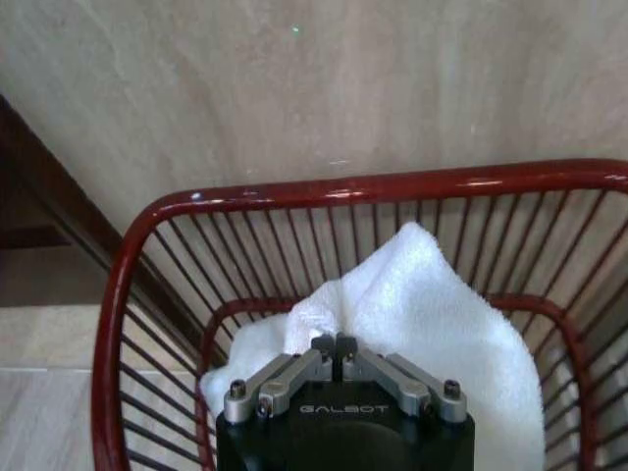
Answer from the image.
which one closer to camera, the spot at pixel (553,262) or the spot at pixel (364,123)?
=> spot at pixel (364,123)
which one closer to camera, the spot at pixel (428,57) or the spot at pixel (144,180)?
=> spot at pixel (428,57)
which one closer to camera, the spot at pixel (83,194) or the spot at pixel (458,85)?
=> spot at pixel (458,85)
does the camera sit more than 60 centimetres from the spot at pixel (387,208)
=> No
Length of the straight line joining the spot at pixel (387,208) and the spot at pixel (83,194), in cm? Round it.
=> 28
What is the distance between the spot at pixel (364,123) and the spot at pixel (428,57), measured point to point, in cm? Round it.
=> 5
